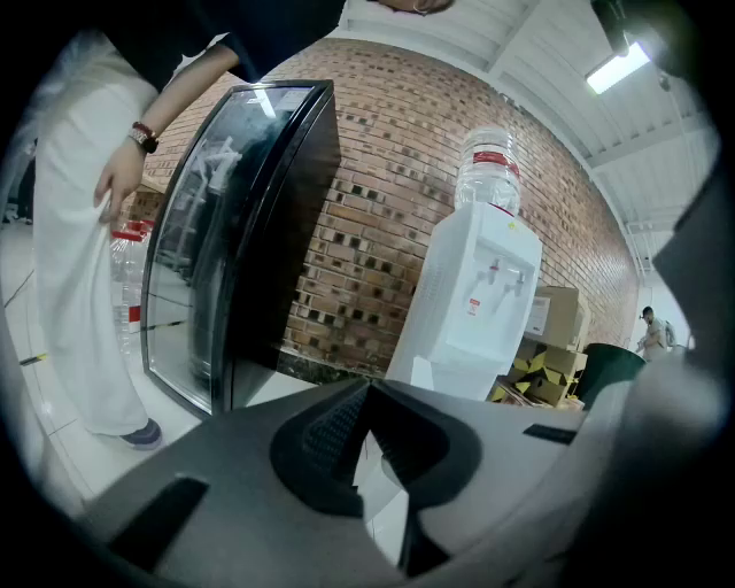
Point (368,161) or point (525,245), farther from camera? point (368,161)
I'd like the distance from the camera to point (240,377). 0.440 m
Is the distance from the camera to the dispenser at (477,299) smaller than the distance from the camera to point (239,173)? no
